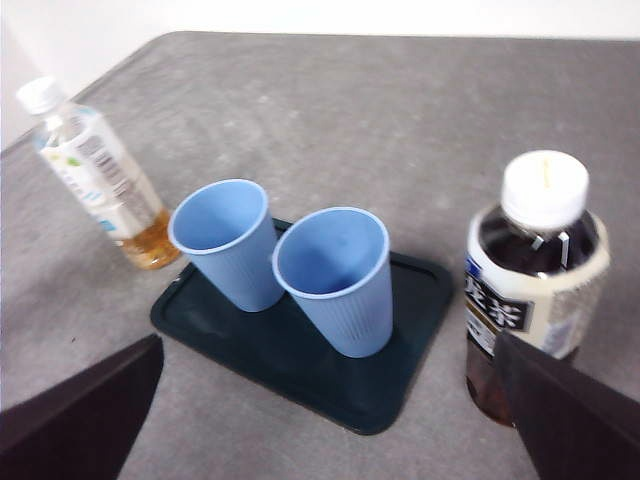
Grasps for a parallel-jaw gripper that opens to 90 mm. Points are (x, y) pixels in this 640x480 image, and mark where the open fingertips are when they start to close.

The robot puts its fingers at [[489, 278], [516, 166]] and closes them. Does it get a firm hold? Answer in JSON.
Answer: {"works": true}

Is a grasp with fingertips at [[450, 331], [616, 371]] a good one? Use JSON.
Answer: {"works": false, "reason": "misses"}

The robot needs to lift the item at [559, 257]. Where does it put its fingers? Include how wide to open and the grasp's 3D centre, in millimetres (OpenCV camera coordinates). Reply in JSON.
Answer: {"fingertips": [[474, 210], [624, 226]], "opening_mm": 62, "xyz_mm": [99, -9, 206]}

